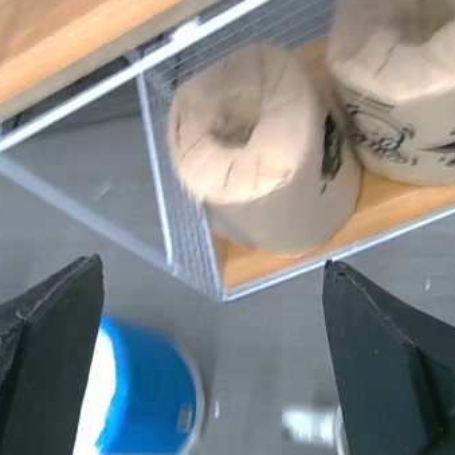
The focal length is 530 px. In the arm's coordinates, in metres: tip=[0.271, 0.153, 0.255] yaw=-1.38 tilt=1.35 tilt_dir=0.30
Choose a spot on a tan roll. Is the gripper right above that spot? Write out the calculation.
Tan roll: pixel (261, 150)
Where the gripper would land: (376, 379)
Gap right in the picture: about -0.026 m
Gap up in the picture: about 0.110 m
Picture right, in the arm's axes = (cos(yaw), sin(yaw)) = (cos(-1.38), sin(-1.38)) = (0.190, -0.982)
Picture up, in the arm's axes = (-sin(yaw), cos(yaw)) = (0.982, 0.190)
Move = gap right * picture right + gap up * picture up = -0.026 * (0.190, -0.982) + 0.110 * (0.982, 0.190) = (0.103, 0.046) m
Goal = tip + move = (0.271, 0.153) + (0.103, 0.046) = (0.374, 0.199) m
Distance to move = sqrt(0.103^2 + 0.046^2) = 0.113 m
Lined up (within 0.02 m)? 0.113 >= 0.02, so no
